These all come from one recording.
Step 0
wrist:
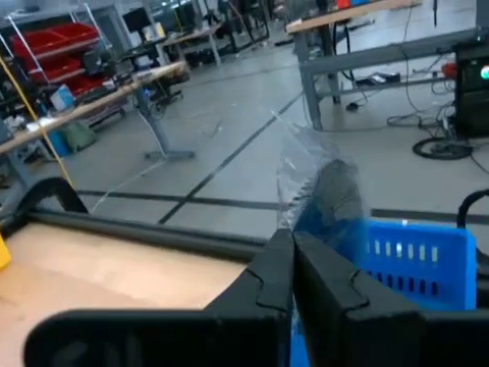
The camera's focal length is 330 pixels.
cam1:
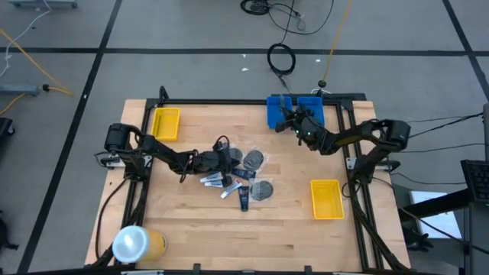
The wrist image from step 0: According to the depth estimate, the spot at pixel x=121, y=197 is 2.60 meters from the camera.
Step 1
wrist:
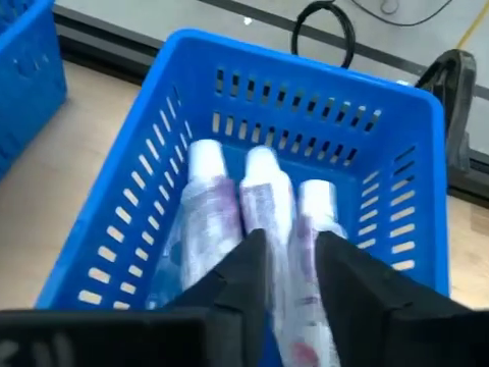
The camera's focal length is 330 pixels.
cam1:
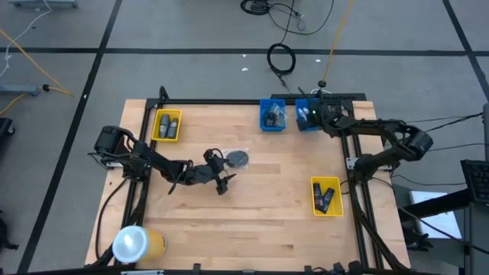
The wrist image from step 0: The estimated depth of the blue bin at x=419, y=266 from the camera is 0.21 meters.
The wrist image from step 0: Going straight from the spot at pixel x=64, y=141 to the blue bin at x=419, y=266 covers 4.57 meters.
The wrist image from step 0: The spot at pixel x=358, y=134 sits 2.23 meters from the camera.
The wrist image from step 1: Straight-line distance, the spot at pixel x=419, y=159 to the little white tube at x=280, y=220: 0.06 meters.
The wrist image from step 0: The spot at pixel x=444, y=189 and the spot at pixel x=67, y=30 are 4.05 meters apart.
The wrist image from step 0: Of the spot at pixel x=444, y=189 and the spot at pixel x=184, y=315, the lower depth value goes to the spot at pixel x=184, y=315.
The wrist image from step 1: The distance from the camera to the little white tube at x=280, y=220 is 0.13 meters.
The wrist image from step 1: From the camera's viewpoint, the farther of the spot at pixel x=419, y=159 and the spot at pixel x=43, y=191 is the spot at pixel x=43, y=191.
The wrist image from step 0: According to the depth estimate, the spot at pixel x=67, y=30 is 3.74 meters from the camera.
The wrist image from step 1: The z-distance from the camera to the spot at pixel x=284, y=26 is 1.38 meters.
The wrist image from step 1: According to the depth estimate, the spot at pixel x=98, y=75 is 0.19 meters from the camera.
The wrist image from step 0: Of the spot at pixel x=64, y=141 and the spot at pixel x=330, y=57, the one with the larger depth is the spot at pixel x=64, y=141.
